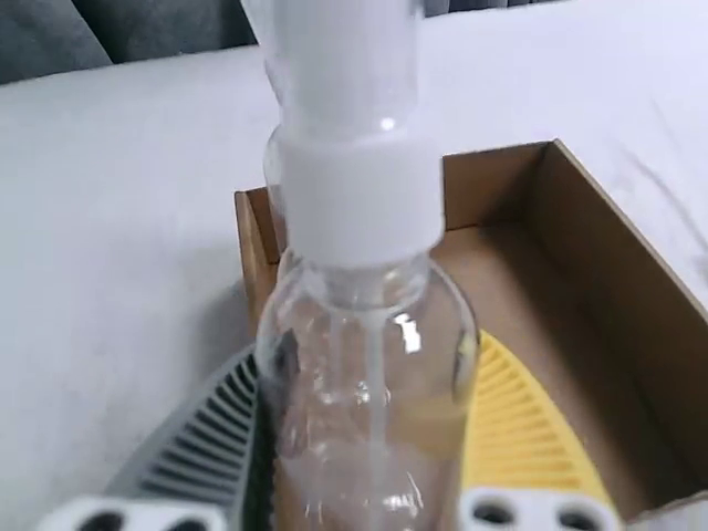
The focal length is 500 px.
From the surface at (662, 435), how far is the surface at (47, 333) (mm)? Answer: Around 288 mm.
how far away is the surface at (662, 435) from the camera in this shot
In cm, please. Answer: Roughly 20.8 cm.
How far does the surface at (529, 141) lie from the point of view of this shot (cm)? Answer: About 33.6 cm from the camera.
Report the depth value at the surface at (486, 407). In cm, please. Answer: Close to 13.1 cm.
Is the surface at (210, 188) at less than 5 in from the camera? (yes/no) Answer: No
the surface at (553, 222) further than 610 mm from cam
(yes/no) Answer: No
